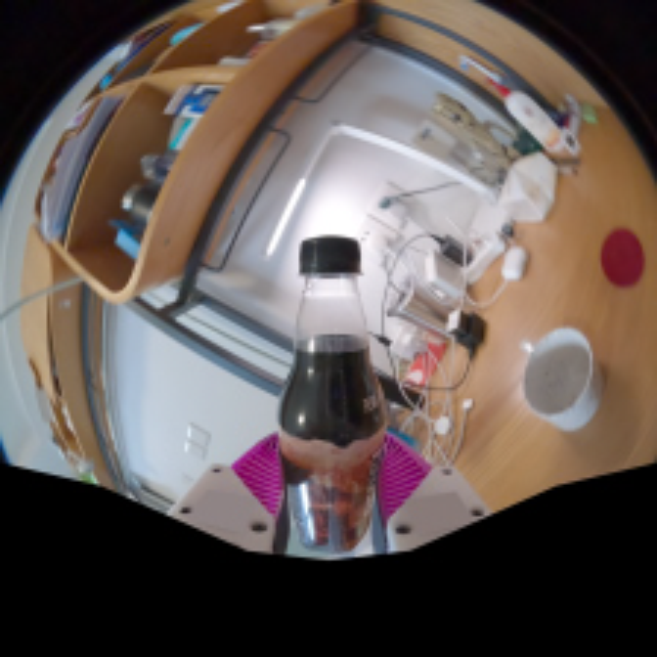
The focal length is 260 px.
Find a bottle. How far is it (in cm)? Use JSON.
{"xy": [332, 406], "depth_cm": 9.7}
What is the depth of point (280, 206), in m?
0.522
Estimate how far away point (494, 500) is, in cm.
19.3
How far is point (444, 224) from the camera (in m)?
0.515
